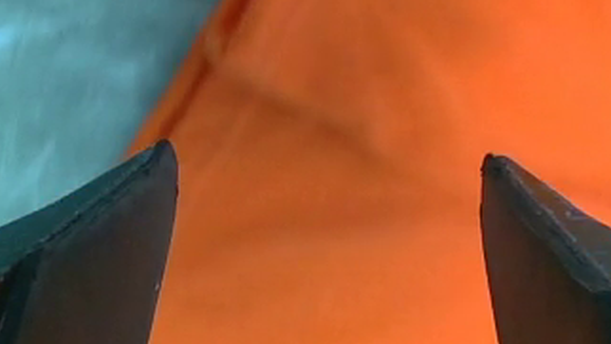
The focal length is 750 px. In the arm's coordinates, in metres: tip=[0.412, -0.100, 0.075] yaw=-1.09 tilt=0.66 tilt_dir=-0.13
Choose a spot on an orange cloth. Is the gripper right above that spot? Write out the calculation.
Orange cloth: pixel (420, 21)
Going straight down, the gripper lands at: (246, 73)
Error right in the image ≈ 0.052 m
Error up in the image ≈ 0.009 m
Image right, in the arm's axes = (cos(yaw), sin(yaw)) = (cos(-1.09), sin(-1.09)) = (0.462, -0.887)
Image up, in the arm's axes = (-sin(yaw), cos(yaw)) = (0.887, 0.462)
Move = error right × image right + error up × image up = 0.052 × (0.462, -0.887) + 0.009 × (0.887, 0.462) = (0.032, -0.042) m
Goal = tip + move = (0.412, -0.100) + (0.032, -0.042) = (0.444, -0.142) m
Length of the move = √(0.032² + (-0.042)²) = 0.053 m
Lined up (within 0.02 m)? 0.053 ≥ 0.02, so no
